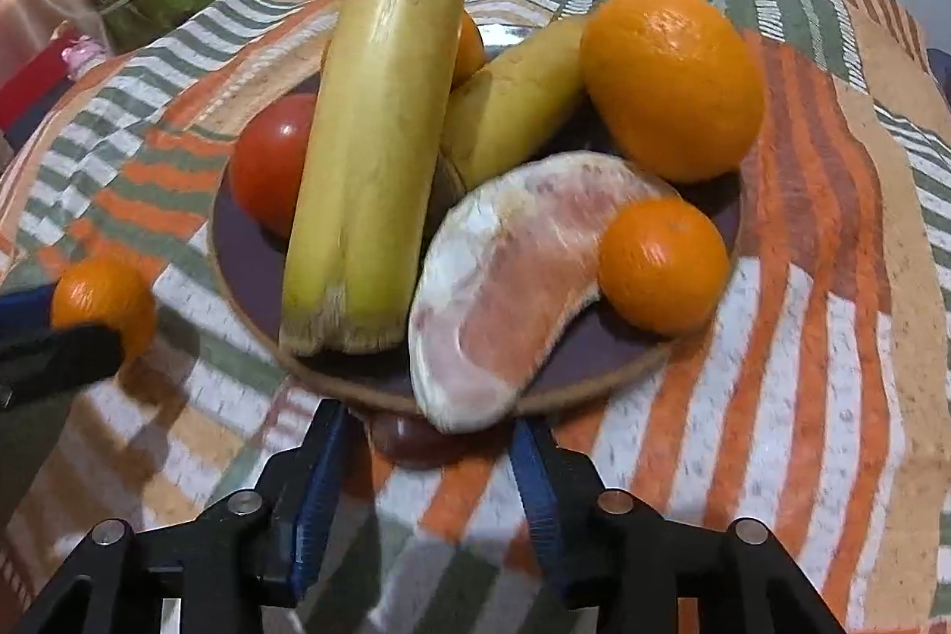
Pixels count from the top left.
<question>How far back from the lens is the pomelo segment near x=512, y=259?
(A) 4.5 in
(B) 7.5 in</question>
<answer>(A) 4.5 in</answer>
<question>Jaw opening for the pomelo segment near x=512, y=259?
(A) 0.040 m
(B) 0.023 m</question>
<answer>(A) 0.040 m</answer>
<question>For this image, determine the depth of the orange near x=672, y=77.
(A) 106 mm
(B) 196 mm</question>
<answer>(A) 106 mm</answer>
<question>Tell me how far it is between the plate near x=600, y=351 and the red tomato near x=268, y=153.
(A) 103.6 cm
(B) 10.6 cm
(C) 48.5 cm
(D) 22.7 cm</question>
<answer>(B) 10.6 cm</answer>
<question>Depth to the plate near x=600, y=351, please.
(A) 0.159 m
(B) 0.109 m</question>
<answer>(B) 0.109 m</answer>
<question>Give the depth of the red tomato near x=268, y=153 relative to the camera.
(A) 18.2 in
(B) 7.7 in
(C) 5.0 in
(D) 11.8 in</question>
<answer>(C) 5.0 in</answer>
